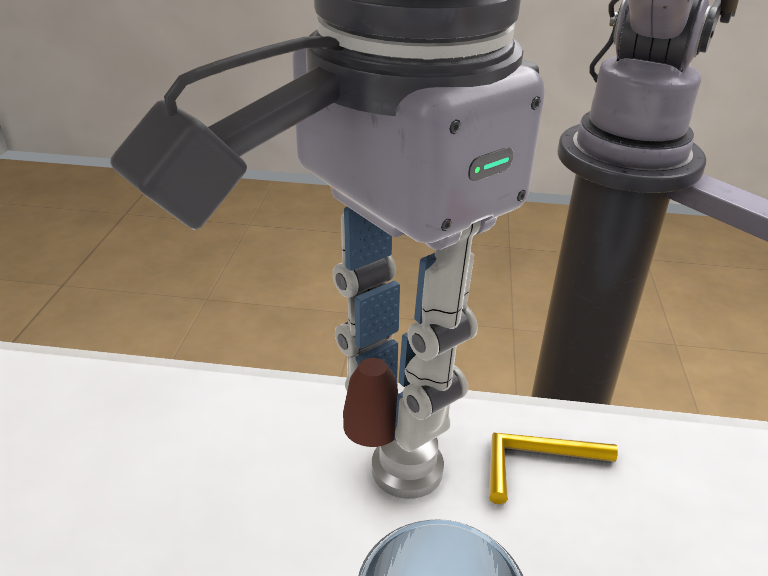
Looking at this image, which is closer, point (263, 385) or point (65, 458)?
point (65, 458)

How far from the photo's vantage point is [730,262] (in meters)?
2.340

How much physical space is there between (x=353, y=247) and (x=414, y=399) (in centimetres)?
6.5

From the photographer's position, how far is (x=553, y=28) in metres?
2.373

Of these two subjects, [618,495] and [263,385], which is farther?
[263,385]

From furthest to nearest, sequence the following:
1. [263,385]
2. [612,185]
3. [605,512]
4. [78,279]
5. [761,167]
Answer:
[761,167], [78,279], [612,185], [263,385], [605,512]

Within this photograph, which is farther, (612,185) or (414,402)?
(612,185)

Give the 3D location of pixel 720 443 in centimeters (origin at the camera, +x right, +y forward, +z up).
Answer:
(23.9, 50.1, -11.0)

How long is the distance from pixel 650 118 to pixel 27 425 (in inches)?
26.22

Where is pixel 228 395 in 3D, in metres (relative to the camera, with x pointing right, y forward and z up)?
(-0.116, 0.527, -0.080)

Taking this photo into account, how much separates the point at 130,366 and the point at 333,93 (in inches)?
15.95

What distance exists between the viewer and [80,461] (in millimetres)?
471

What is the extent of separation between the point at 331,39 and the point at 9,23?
2895 mm

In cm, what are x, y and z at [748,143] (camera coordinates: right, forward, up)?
(129.8, 251.1, 51.4)

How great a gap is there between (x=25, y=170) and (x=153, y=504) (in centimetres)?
269.5

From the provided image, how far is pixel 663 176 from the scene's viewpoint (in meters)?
0.776

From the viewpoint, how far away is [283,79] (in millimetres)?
2588

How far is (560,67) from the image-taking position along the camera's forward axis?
244.2 cm

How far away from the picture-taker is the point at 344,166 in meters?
0.238

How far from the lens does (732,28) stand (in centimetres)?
230.5

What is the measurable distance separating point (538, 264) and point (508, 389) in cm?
62.4

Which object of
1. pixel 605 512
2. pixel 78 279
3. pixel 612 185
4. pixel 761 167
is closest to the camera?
pixel 605 512

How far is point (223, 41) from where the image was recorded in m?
2.536
